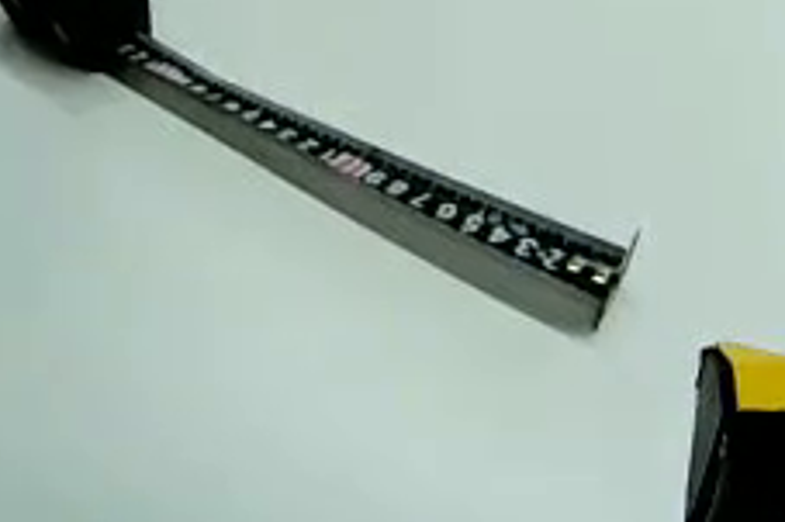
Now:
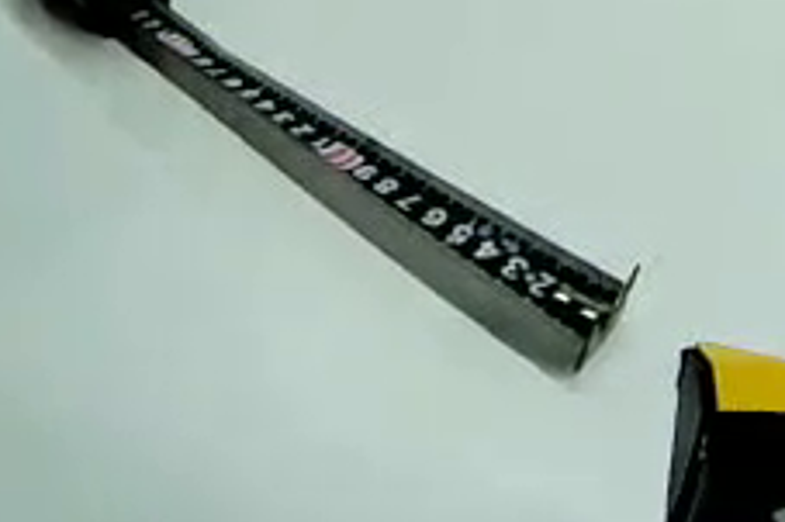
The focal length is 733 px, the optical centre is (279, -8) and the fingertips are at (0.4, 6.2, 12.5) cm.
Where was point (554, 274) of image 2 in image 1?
[563, 249]
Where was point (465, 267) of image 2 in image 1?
[481, 251]
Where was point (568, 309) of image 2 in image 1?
[580, 276]
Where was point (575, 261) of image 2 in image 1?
[580, 235]
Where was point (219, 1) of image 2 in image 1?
[193, 28]
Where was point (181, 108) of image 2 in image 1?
[177, 132]
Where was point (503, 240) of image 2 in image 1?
[512, 225]
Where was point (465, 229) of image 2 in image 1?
[475, 219]
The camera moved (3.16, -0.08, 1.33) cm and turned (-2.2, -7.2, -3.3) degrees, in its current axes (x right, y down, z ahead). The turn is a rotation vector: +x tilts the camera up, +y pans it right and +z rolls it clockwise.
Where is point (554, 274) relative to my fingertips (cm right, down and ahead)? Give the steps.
Same point in image 1: (563, 249)
Lens distortion: large, but it has little effect on this depth
With the camera's turn undone = (563, 249) rotated by (2.2, 7.2, 3.3) degrees = (655, 251)
Shift in x = 655 - 554 = 101 px
Pixels from centre = 655 - 279 = 376 px
Depth = (focal length * move right - pixels from centre * move ahead) / shift = (733 * 3.16 - 376 * 1.33) / 101 = (2316.28 - 500.08) / 101 = 1816.2 / 101 = 18.0 cm
Right of the camera: about 7.5 cm
Down from the camera: about 7.7 cm
From the fingertips = (right, down, depth) - fingertips = (7.5, 7.7, 18.0) - (0.4, 6.2, 12.5) = (7.1, 1.5, 5.5) cm
Would closing now pinch that exact spot? no
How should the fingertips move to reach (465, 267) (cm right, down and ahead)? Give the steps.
Same point in image 1: (481, 251)
Lens distortion: large, but it has little effect on this depth
With the camera's turn undone = (481, 251) rotated by (2.2, 7.2, 3.3) degrees = (565, 244)
Shift in x = 565 - 465 = 100 px
Pixels from centre = 565 - 279 = 286 px
Depth = (focal length * move right - pixels from centre * move ahead) / shift = (733 * 3.16 - 286 * 1.33) / 100 = (2316.28 - 380.38) / 100 = 1935.9 / 100 = 19.4 cm
Right of the camera: about 5.3 cm
Down from the camera: about 7.9 cm
From the fingertips = (right, down, depth) - fingertips = (5.3, 7.9, 19.4) - (0.4, 6.2, 12.5) = (4.9, 1.7, 6.9) cm
Would closing now pinch that exact spot? no
